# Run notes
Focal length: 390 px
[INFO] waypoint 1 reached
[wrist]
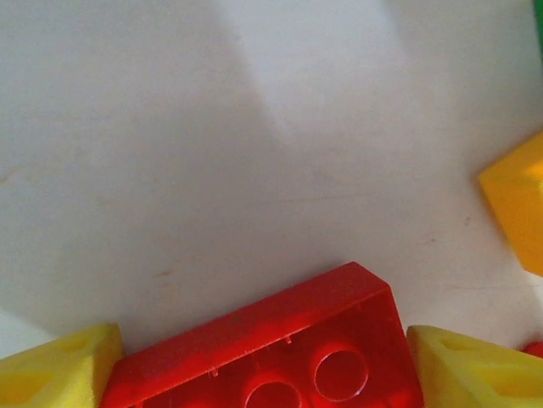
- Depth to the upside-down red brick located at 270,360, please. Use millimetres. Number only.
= 85
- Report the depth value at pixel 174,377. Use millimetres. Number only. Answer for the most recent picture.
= 79
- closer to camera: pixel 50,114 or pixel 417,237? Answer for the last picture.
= pixel 50,114
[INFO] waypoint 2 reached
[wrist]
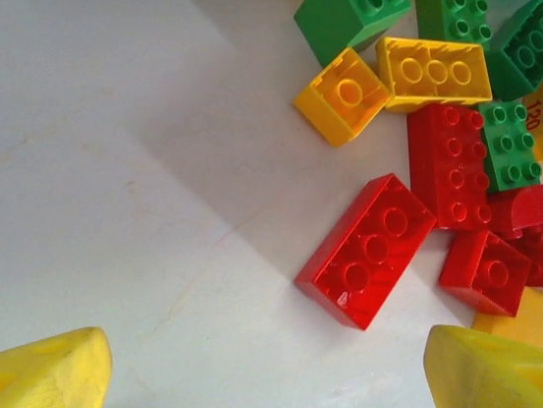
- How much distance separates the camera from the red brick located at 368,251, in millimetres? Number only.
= 171
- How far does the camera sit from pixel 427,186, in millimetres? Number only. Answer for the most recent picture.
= 195
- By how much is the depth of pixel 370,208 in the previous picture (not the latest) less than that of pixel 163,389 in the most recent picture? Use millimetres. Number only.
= 49
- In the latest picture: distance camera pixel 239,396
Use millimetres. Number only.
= 160
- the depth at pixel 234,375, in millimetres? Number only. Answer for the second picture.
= 161
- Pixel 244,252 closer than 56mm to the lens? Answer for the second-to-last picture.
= No.
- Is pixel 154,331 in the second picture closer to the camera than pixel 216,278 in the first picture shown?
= No.
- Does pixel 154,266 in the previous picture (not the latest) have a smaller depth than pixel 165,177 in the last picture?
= Yes.
